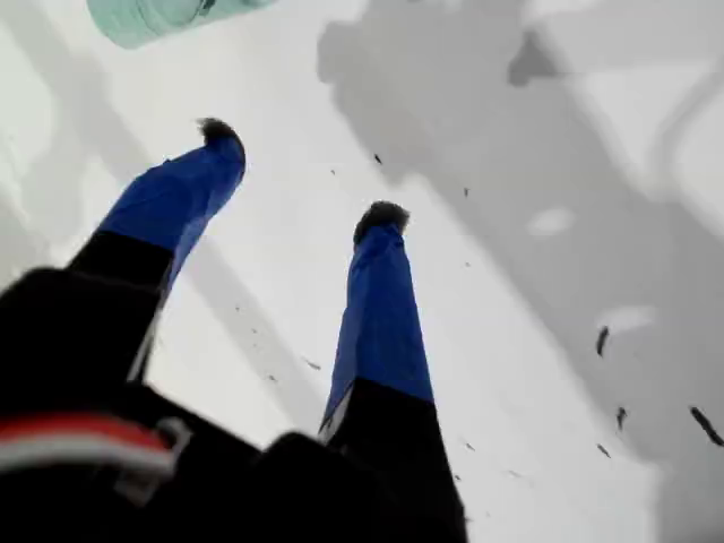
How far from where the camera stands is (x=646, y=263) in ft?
0.57
